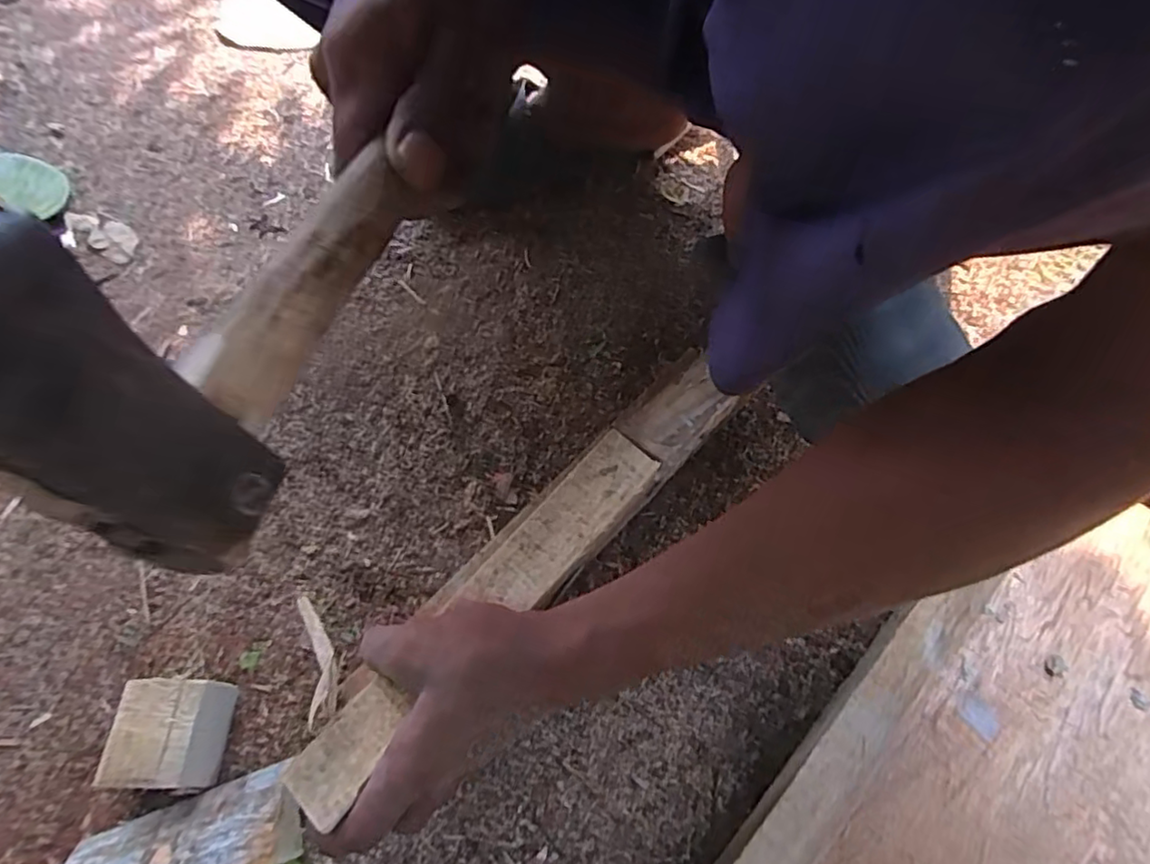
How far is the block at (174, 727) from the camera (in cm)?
37.9
